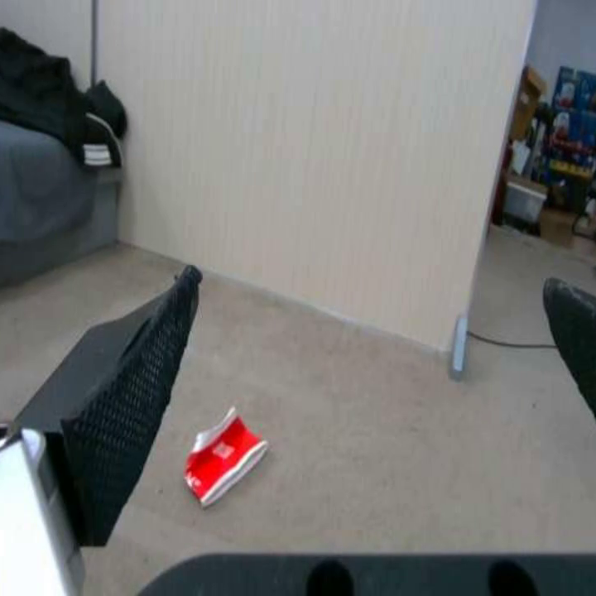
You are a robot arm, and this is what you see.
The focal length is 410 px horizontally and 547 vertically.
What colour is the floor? Beige-grey
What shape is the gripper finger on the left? It is a long wedge that narrows to a blunt tip.
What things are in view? Red and white packet, pale partition, dark clothing, boxes, plastic bin, cable, gripper fingers
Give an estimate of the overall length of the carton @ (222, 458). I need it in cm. ~14.1 centimeters.
